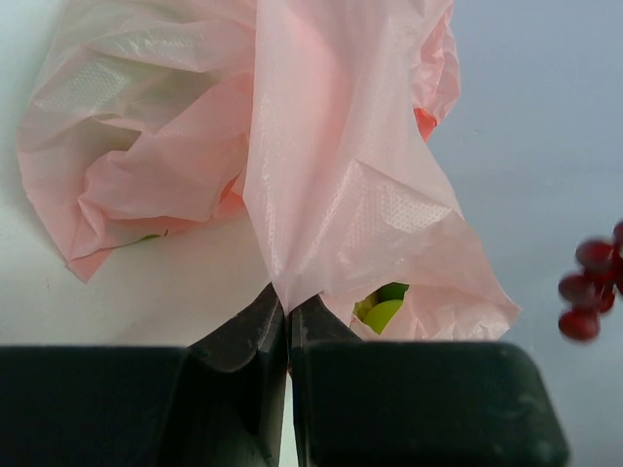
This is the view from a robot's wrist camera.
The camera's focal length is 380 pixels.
How do the spot at pixel (590, 164) and the plastic bag at (320, 165) compare, which is closer to the camera? Use a full sentence. -> Checking the spot at pixel (590, 164) against the plastic bag at (320, 165), the one with less depth is the plastic bag at (320, 165).
How do the spot at pixel (91, 99) and the spot at pixel (561, 446) compare, which is closer to the camera? Use a full sentence. -> Checking the spot at pixel (91, 99) against the spot at pixel (561, 446), the one with less depth is the spot at pixel (561, 446).
How do the spot at pixel (49, 315) and the spot at pixel (586, 202) compare, which is closer to the camera? Use a full sentence. -> Checking the spot at pixel (49, 315) against the spot at pixel (586, 202), the one with less depth is the spot at pixel (49, 315).
How do the spot at pixel (138, 298) and the spot at pixel (216, 374) compare, which is closer to the camera? Use a full sentence. -> Checking the spot at pixel (138, 298) against the spot at pixel (216, 374), the one with less depth is the spot at pixel (216, 374).
What's the as-the-crow-flies distance from the plastic bag at (320, 165) to the spot at pixel (49, 315)? Use a full sentence. -> The direct distance between the plastic bag at (320, 165) and the spot at pixel (49, 315) works out to 132 millimetres.
Can you measure the spot at pixel (138, 298) to the spot at pixel (216, 374)? Use a full sentence. -> The real-world distance between the spot at pixel (138, 298) and the spot at pixel (216, 374) is approximately 164 millimetres.
